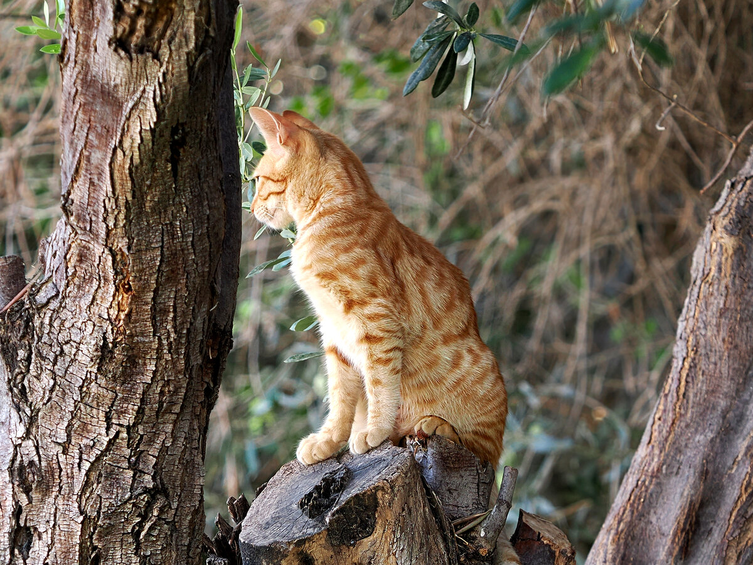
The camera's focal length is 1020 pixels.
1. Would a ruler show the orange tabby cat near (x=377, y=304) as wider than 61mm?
Yes
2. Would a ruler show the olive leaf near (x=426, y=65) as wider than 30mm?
No
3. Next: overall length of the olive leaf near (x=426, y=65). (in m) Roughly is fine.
0.07m
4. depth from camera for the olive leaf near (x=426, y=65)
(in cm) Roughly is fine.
88cm
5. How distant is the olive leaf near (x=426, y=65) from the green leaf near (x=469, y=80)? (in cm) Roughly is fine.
4cm
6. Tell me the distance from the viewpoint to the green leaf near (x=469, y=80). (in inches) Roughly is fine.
34in
